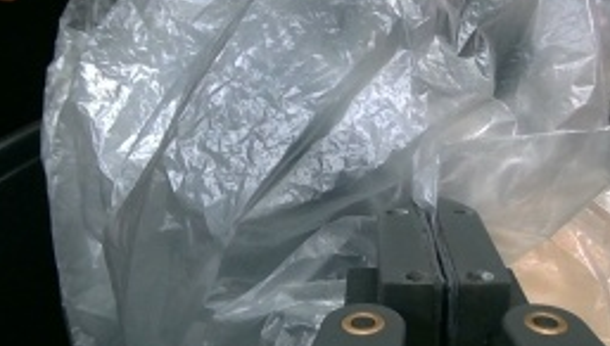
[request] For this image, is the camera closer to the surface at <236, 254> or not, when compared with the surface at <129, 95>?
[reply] Yes.
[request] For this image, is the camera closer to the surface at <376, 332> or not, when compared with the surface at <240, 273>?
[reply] Yes.
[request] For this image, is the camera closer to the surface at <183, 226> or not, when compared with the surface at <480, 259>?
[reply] No.
